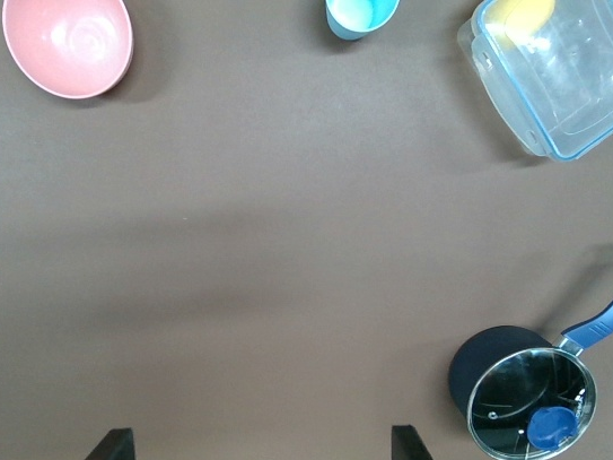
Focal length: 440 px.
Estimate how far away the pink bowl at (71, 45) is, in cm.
46.5
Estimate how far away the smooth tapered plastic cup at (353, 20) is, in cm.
48.4
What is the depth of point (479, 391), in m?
0.567
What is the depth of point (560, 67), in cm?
49.5
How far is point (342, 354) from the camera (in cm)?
63.2
